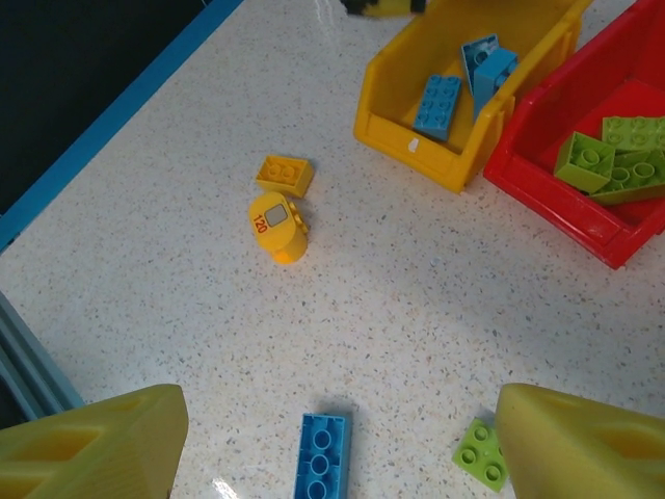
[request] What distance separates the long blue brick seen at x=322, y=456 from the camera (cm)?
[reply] Seen from the camera, the long blue brick seen at x=322, y=456 lies at a depth of 27.8 cm.
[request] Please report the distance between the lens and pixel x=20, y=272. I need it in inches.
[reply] From the viewpoint of this photo, pixel x=20, y=272 is 18.7 in away.
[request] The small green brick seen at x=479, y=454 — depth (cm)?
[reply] The small green brick seen at x=479, y=454 sits 25.4 cm from the camera.
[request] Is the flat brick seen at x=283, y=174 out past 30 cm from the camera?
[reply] yes
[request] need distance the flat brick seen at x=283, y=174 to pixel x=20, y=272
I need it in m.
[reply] Going straight from the flat brick seen at x=283, y=174 to pixel x=20, y=272 covers 0.345 m.
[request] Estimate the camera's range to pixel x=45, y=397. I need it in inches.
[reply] Seen from the camera, pixel x=45, y=397 lies at a depth of 15.3 in.
